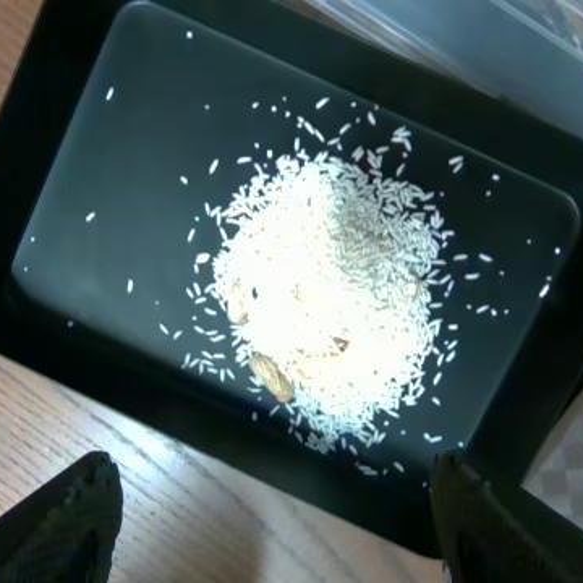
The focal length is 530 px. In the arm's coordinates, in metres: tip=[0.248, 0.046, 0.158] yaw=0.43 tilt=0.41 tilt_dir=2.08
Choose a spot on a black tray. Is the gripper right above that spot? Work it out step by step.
Black tray: at (89, 153)
Spot straight below the gripper: (280, 344)
Gap right in the image ≈ -0.097 m
Gap up in the image ≈ 0.094 m
Image right, in the arm's axes = (cos(yaw), sin(yaw)) = (cos(0.43), sin(0.43)) = (0.909, 0.417)
Image up, in the arm's axes = (-sin(yaw), cos(yaw)) = (-0.417, 0.909)
Move = gap right * image right + gap up * image up = -0.097 * (0.909, 0.417) + 0.094 * (-0.417, 0.909) = (-0.127, 0.045) m
Goal = tip + move = (0.248, 0.046) + (-0.127, 0.045) = (0.121, 0.091) m
Distance to move = sqrt((-0.127)^2 + 0.045^2) = 0.135 m
Lined up (within 0.02 m)? 0.135 >= 0.02, so no
